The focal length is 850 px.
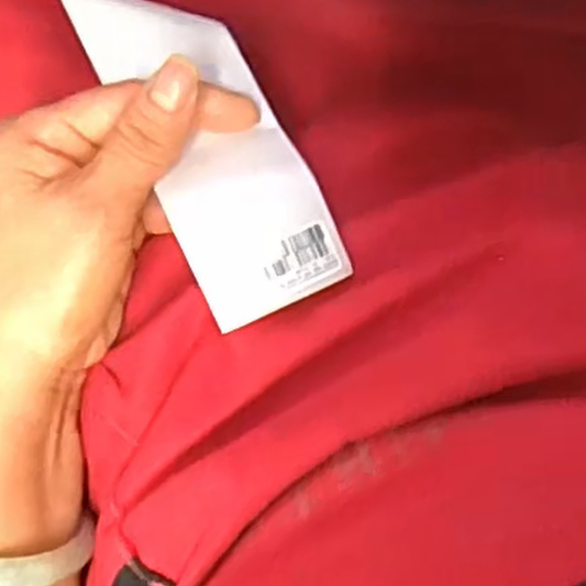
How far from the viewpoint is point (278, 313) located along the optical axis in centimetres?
29.9

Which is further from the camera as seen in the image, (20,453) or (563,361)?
(20,453)

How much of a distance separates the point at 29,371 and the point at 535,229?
0.177 metres

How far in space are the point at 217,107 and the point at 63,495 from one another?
0.153 meters

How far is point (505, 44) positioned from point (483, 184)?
10.2 cm

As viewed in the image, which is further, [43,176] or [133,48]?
[133,48]

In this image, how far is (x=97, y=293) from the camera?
289 mm

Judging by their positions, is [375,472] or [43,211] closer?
[375,472]

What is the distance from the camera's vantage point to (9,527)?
0.997 feet

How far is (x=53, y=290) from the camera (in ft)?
0.927

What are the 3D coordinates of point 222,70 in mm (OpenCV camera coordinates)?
(-26, -84, 323)

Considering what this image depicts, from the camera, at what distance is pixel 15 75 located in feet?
1.158

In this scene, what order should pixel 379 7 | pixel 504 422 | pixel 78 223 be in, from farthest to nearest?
pixel 379 7, pixel 78 223, pixel 504 422

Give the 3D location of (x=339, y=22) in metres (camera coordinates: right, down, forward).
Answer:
(0.023, -0.133, 0.413)

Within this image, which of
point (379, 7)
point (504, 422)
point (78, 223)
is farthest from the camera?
point (379, 7)

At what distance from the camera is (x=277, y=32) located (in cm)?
41.5

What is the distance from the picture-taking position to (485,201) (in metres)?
0.308

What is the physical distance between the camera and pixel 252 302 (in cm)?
29.9

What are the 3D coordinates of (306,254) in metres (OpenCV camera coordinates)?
(0.005, -0.014, 0.300)

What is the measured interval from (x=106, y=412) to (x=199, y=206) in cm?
9.1

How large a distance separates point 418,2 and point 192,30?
132mm

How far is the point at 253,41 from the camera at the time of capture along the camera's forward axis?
0.415m

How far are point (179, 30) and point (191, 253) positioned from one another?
0.304 ft
